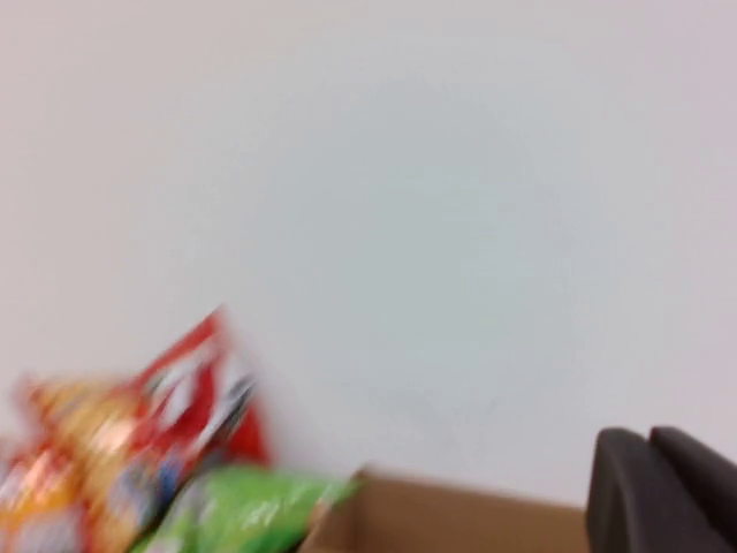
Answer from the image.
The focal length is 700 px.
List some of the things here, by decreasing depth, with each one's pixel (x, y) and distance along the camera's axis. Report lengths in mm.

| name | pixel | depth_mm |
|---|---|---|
| brown cardboard box | [387, 514] | 685 |
| red snack bag | [200, 388] | 602 |
| orange snack bag | [40, 512] | 591 |
| green snack bag | [232, 508] | 566 |
| orange snack bag | [133, 444] | 552 |

